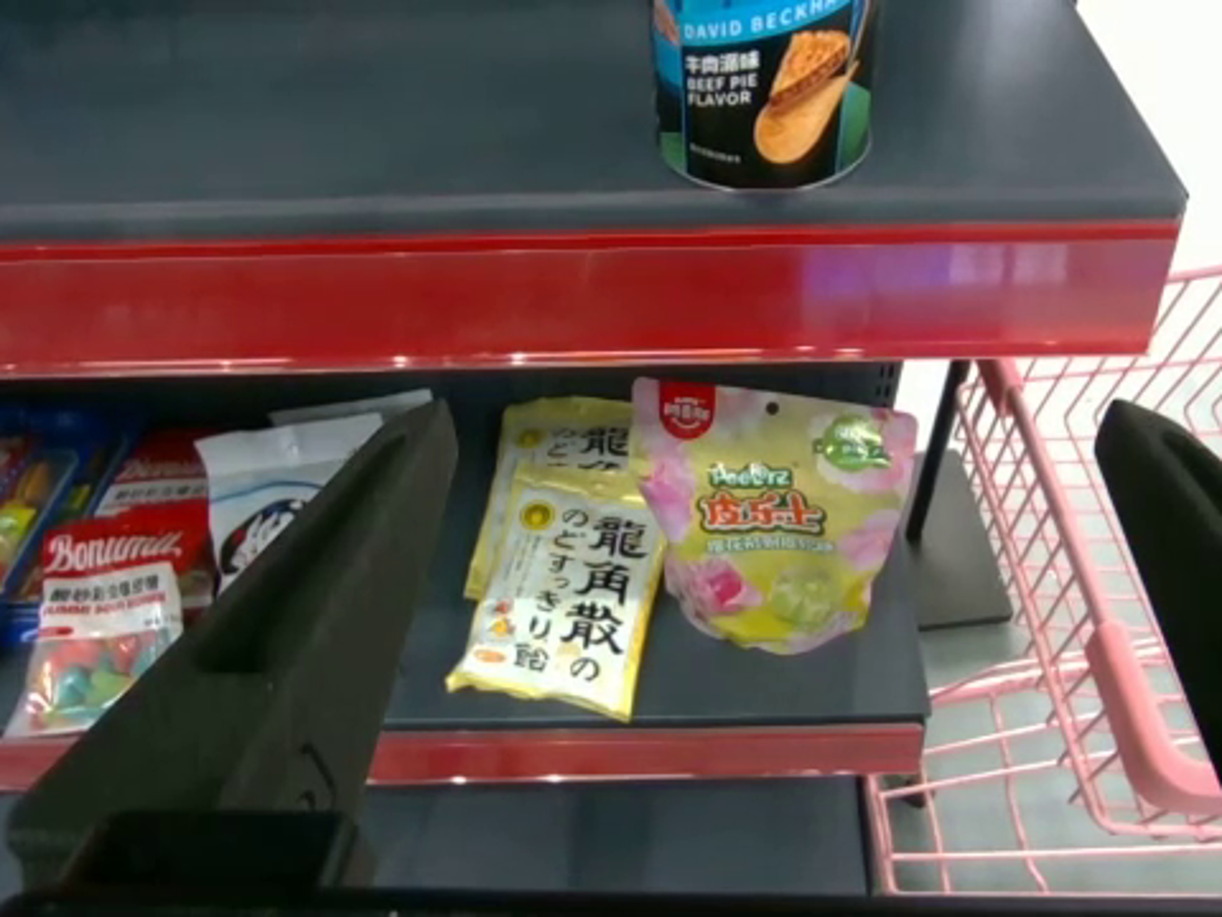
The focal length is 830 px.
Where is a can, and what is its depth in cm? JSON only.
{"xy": [765, 62], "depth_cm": 22.1}
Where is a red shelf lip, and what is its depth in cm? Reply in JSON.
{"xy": [492, 755], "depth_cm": 59.3}
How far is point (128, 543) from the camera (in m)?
0.629
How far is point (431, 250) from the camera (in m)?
0.260
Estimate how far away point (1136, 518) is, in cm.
11.4
